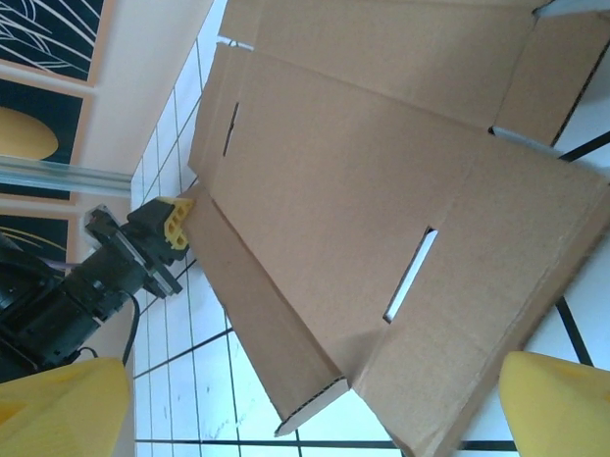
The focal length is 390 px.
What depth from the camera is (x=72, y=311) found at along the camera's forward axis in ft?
1.11

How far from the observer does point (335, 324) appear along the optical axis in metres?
0.24

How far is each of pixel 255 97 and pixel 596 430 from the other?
0.33 m

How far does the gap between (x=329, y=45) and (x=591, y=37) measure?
165 mm

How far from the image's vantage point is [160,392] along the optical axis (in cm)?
54.7

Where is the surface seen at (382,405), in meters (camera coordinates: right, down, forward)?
(0.042, 0.096, 0.209)

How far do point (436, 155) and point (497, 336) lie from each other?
3.50 inches

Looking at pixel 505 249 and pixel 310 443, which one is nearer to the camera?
pixel 505 249

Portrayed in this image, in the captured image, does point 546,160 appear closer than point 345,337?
Yes

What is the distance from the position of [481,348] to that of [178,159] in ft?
1.60

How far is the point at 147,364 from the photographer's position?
0.61 m

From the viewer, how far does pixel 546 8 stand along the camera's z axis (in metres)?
0.16

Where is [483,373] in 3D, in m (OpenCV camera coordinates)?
(0.077, 0.062, 0.165)

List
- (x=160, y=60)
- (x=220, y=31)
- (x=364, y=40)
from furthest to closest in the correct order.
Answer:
(x=160, y=60)
(x=220, y=31)
(x=364, y=40)

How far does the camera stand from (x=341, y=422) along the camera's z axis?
238mm

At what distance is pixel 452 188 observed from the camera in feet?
0.60

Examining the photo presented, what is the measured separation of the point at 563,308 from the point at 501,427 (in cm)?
5.7

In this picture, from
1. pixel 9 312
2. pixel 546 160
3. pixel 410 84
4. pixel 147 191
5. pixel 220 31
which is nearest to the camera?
pixel 546 160

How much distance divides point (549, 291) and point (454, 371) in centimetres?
5.6

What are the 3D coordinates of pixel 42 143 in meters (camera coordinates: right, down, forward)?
(-0.498, -0.161, 0.728)

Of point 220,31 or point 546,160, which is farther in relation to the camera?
point 220,31

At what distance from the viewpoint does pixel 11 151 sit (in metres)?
0.73

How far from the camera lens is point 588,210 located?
0.457 ft
